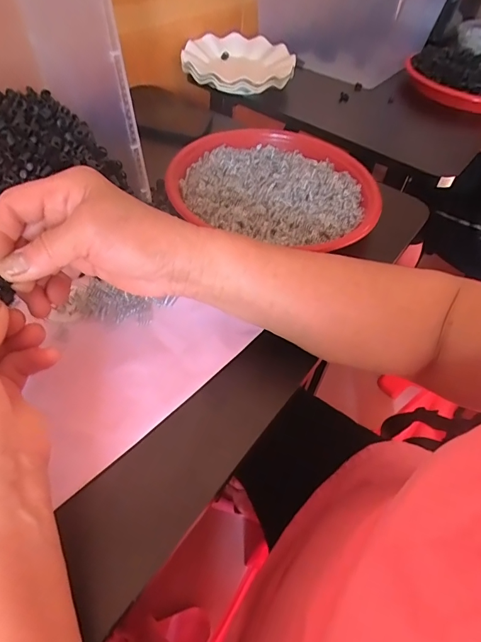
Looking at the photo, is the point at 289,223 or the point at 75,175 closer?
the point at 75,175

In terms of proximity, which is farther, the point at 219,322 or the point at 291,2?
the point at 291,2

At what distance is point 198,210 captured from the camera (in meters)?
0.438

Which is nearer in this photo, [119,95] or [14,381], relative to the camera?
[14,381]

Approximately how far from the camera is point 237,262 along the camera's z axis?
0.281 meters

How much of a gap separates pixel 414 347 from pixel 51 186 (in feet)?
0.905

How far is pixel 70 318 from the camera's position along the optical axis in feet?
1.136

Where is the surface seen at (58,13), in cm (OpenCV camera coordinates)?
(-15.8, -26.7, 35.5)

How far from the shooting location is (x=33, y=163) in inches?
15.49

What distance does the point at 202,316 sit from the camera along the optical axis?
35.5 cm

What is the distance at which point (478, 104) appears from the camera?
2.224 feet

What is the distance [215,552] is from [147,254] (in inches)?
32.68

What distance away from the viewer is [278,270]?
0.956 feet

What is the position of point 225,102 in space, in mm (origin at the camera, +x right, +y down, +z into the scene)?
(-26, -370, 691)

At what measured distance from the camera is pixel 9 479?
19.2cm

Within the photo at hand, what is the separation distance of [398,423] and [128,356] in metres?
0.519

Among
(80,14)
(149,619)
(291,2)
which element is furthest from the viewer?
(149,619)

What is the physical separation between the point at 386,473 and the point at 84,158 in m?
0.432

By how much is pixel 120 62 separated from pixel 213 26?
0.575 meters

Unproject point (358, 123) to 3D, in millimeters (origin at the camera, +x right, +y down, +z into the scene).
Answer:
(214, -358, 740)

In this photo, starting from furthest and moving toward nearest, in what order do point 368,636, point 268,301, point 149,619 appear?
point 149,619, point 268,301, point 368,636

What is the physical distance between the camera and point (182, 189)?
1.506 feet

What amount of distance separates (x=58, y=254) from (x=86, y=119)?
9.58 inches
